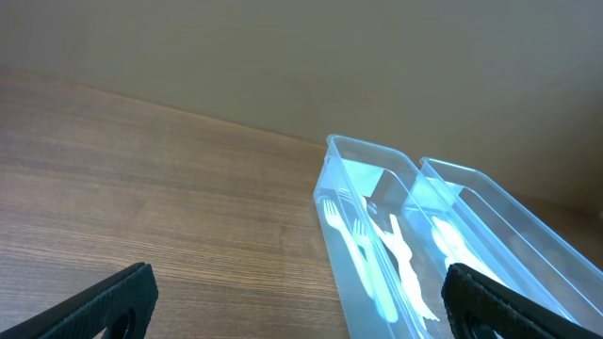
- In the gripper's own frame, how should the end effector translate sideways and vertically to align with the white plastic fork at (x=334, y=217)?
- 1.5 inches right, then 5.8 inches down
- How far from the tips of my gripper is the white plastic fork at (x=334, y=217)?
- Approximately 11.3 inches
